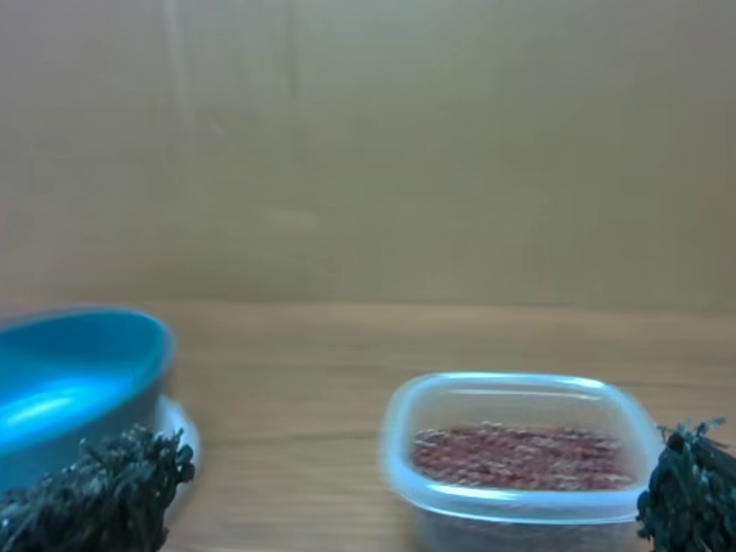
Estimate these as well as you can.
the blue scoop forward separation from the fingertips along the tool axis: 23.6 cm
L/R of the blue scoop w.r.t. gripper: left
